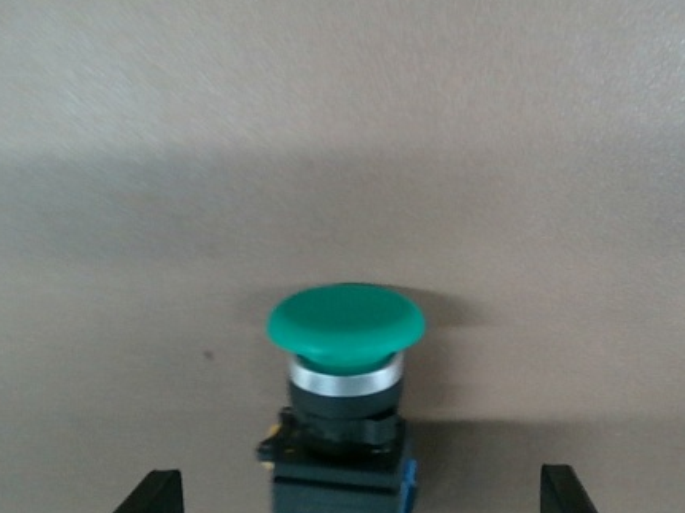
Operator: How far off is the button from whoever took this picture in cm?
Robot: 15.4
